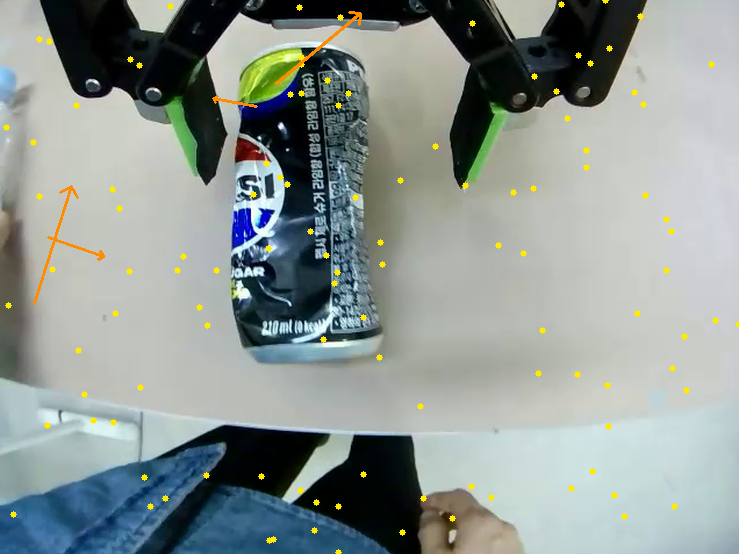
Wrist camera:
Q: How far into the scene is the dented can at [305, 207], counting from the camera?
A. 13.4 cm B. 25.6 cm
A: A. 13.4 cm
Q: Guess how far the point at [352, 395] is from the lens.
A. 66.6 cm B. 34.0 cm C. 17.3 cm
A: C. 17.3 cm
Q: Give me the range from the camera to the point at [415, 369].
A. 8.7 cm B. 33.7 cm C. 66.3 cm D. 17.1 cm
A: D. 17.1 cm
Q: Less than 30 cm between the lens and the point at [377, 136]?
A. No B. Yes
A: B. Yes
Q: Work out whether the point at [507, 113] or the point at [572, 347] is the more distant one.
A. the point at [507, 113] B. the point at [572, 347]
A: B. the point at [572, 347]
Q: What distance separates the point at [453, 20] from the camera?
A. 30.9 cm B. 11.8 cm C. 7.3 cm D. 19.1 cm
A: C. 7.3 cm
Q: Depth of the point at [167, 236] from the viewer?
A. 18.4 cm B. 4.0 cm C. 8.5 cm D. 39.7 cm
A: A. 18.4 cm
